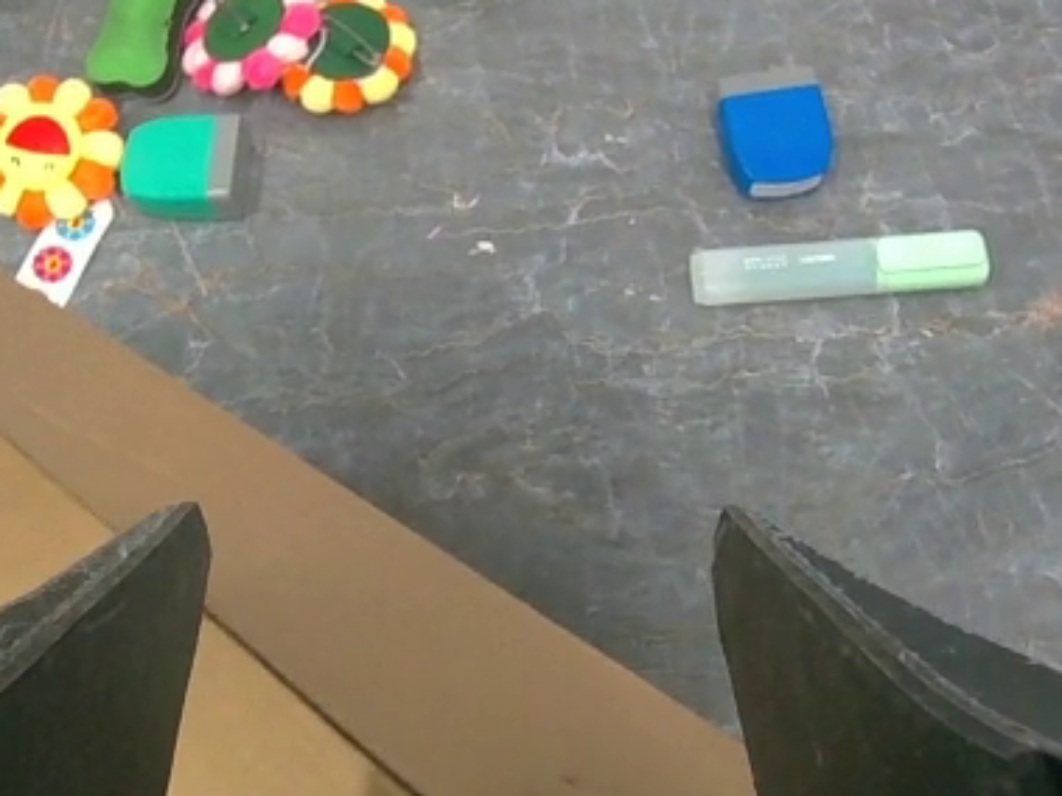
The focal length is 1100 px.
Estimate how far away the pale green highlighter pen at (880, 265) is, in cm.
42.9
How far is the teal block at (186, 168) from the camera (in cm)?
47.8
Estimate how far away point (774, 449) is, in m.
0.428
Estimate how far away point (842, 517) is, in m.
0.417
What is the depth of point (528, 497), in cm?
43.0
